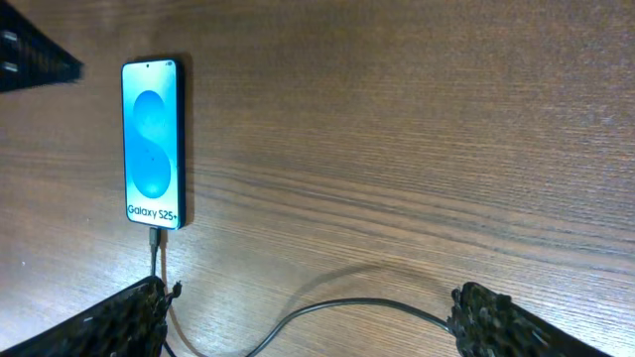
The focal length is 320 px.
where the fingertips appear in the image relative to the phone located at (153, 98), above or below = below
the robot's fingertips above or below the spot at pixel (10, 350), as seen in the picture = above
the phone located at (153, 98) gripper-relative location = 153 millimeters left, then 14 millimeters up, then 231 millimeters forward
